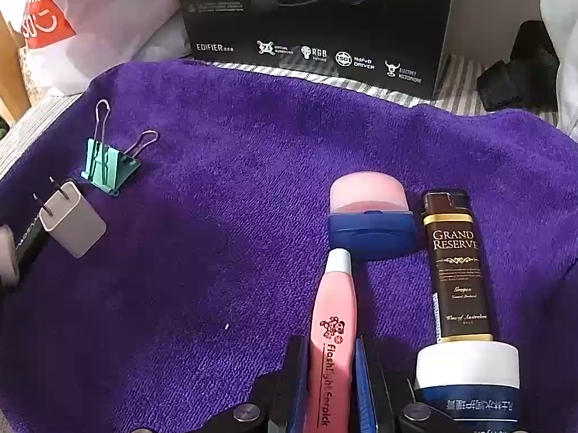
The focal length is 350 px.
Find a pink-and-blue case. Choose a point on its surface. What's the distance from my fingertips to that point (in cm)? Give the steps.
Where the fingertips would meet: pixel (334, 353), depth: about 12.9 cm
Pink-and-blue case: pixel (369, 213), depth: about 13.7 cm
Forward = object depth - fingertip depth = 13.7 - 12.9 = 0.8 cm
Right of the fingertips: about 1.4 cm
Down from the fingertips: about -5.4 cm
Total distance = sqrt(forward^2 + right^2 + down^2) = sqrt(0.8^2 + 1.4^2 + (-5.4)^2) = 5.6 cm
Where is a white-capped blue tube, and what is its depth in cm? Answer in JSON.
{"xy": [470, 381], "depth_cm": 8.9}
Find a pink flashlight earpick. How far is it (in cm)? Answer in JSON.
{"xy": [330, 358], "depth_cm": 11.5}
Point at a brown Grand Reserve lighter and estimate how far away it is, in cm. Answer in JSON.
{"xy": [456, 263], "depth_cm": 13.5}
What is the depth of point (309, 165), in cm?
17.3
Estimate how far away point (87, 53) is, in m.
0.199
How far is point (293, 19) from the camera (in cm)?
19.5
